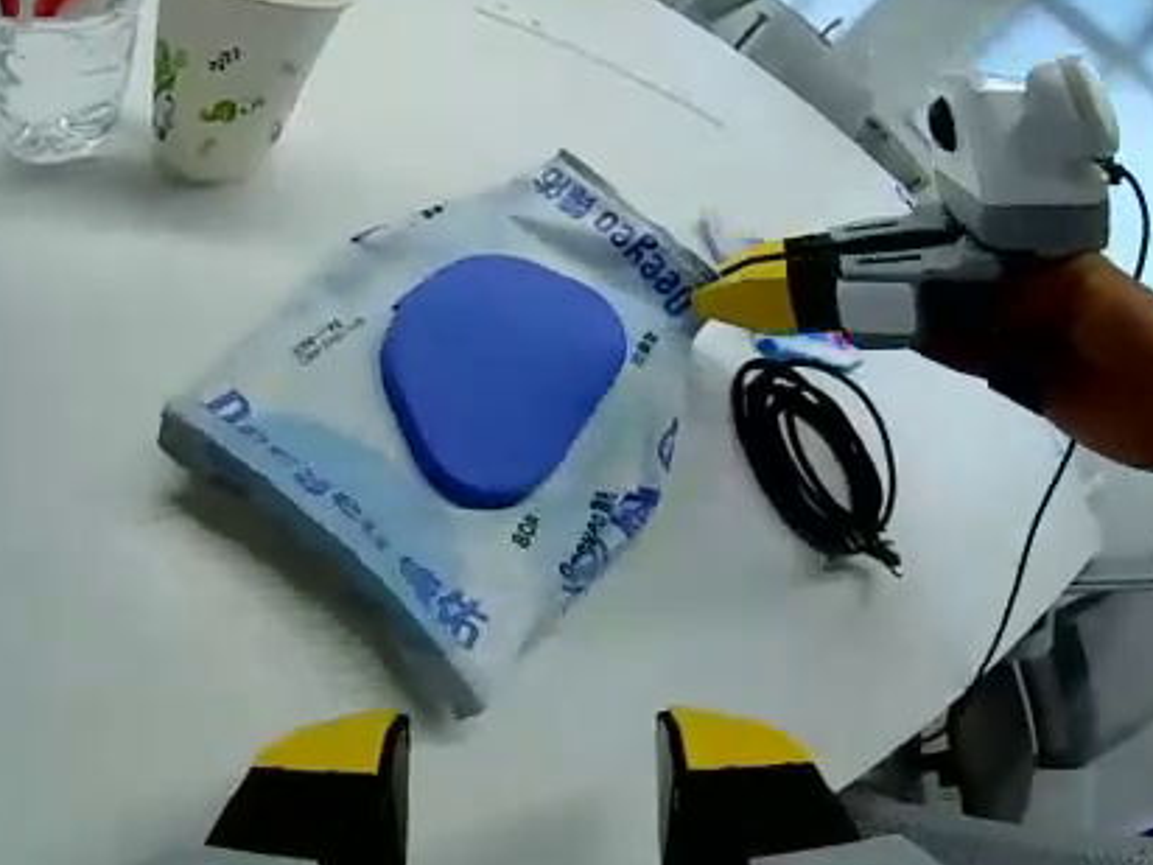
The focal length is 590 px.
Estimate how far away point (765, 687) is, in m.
0.20
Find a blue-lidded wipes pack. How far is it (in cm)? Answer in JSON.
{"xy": [289, 421], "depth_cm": 14.2}
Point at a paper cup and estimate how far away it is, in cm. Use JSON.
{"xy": [247, 15], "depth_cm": 11.9}
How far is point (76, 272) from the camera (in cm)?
13.7
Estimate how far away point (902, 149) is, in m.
1.92
